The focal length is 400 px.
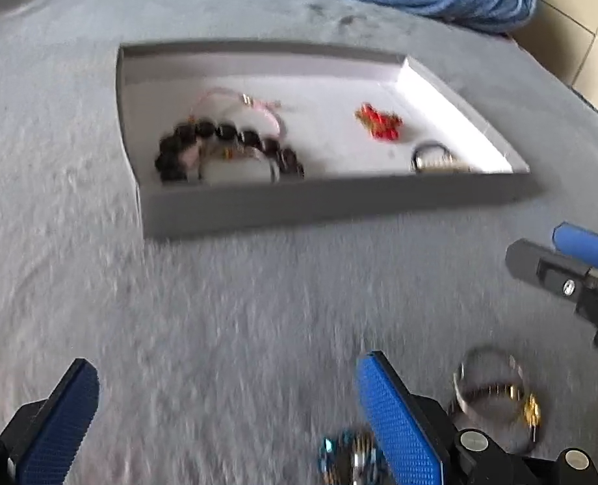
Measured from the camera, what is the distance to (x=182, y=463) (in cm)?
12.8

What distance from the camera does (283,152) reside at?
0.252 metres

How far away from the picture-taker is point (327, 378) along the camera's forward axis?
0.168 metres

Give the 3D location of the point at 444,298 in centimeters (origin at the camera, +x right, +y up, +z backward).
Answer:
(8.4, -3.1, -21.7)

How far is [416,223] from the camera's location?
0.255m

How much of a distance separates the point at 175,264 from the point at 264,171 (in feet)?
0.300

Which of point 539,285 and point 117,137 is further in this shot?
point 117,137

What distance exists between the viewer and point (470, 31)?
2.813ft

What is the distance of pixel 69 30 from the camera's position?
14.22 inches

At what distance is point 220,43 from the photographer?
12.12 inches

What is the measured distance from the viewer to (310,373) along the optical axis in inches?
6.60

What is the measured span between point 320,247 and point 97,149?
154mm

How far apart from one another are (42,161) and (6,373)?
143 millimetres

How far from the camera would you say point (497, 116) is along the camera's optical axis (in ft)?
1.506

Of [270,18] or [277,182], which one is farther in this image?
[270,18]

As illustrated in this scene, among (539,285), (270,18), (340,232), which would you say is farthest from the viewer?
(270,18)

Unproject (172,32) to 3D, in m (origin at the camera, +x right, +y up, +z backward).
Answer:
(-0.133, 0.239, -0.391)

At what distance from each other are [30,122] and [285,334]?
235 mm

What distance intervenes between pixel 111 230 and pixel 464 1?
97.3 centimetres

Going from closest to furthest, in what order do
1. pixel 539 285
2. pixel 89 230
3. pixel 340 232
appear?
pixel 539 285 < pixel 89 230 < pixel 340 232

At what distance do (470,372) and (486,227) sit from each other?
5.02 inches

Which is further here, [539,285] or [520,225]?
[520,225]

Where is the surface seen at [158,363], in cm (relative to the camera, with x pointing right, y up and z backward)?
(-5.7, -5.0, -15.3)
